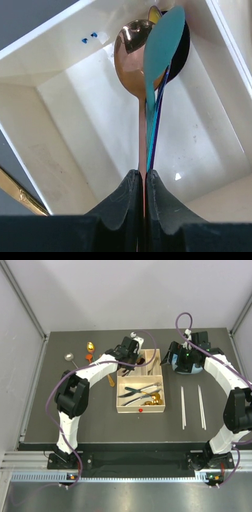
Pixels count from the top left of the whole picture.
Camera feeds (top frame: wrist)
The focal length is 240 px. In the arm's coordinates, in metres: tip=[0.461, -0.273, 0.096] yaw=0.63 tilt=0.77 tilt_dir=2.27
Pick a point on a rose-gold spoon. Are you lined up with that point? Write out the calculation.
Rose-gold spoon: pixel (132, 52)
Going straight down, the gripper lands at: (148, 158)
Error right in the picture ≈ -0.007 m
Error up in the picture ≈ 0.080 m
Picture right, in the arm's axes = (cos(yaw), sin(yaw)) = (cos(0.63), sin(0.63)) = (0.808, 0.589)
Picture up, in the arm's axes = (-sin(yaw), cos(yaw)) = (-0.589, 0.808)
Move = error right × picture right + error up × picture up = -0.007 × (0.808, 0.589) + 0.080 × (-0.589, 0.808) = (-0.053, 0.061) m
Goal = tip + move = (0.461, -0.273) + (-0.053, 0.061) = (0.408, -0.212) m
Length of the move = √((-0.053)² + 0.061²) = 0.081 m
Lined up (within 0.02 m)? 0.081 ≥ 0.02, so no
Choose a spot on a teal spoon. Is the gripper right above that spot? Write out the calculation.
Teal spoon: pixel (163, 40)
Going straight down, the gripper lands at: (148, 158)
Error right in the picture ≈ 0.013 m
Error up in the picture ≈ 0.083 m
Picture right, in the arm's axes = (cos(yaw), sin(yaw)) = (cos(0.63), sin(0.63)) = (0.808, 0.589)
Picture up, in the arm's axes = (-sin(yaw), cos(yaw)) = (-0.589, 0.808)
Move = error right × picture right + error up × picture up = 0.013 × (0.808, 0.589) + 0.083 × (-0.589, 0.808) = (-0.038, 0.075) m
Goal = tip + move = (0.461, -0.273) + (-0.038, 0.075) = (0.423, -0.198) m
Length of the move = √((-0.038)² + 0.075²) = 0.084 m
Lined up (within 0.02 m)? 0.084 ≥ 0.02, so no
